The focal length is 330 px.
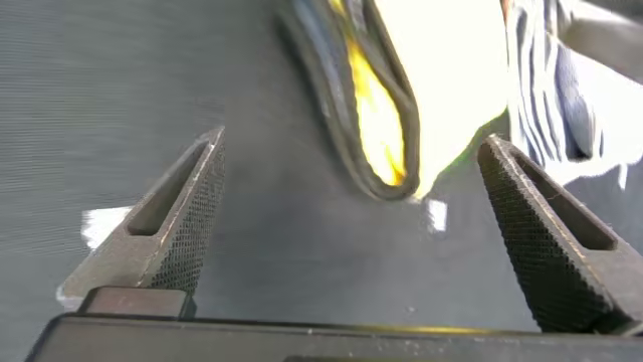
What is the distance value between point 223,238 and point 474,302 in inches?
9.32

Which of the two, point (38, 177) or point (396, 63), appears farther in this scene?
point (396, 63)

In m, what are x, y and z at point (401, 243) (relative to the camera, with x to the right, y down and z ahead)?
(0.067, 0.050, 0.251)

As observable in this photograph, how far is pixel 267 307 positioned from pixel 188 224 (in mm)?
135

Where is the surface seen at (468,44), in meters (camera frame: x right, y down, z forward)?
(0.119, -0.104, 0.250)

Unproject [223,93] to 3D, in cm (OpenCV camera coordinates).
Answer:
(-5.1, -4.8, 18.0)

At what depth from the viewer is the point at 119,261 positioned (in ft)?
0.229

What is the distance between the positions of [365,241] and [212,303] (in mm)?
110

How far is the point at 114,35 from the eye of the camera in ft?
0.503

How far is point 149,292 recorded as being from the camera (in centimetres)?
6.2

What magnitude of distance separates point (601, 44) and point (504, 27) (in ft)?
0.528

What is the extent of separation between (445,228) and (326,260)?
0.114m

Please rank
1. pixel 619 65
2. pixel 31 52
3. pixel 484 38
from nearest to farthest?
pixel 31 52 < pixel 484 38 < pixel 619 65

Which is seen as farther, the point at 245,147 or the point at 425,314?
the point at 425,314

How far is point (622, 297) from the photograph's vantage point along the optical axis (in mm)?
64

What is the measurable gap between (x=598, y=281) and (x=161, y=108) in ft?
0.586

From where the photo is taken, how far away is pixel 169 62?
16.6 centimetres

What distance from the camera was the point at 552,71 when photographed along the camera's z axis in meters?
0.304

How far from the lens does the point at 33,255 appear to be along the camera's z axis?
144mm

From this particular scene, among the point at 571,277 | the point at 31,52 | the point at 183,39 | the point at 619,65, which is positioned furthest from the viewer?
the point at 619,65

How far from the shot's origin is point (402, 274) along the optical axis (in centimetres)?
25.3

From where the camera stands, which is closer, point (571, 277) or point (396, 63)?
point (571, 277)

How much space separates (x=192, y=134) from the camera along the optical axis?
0.572 ft
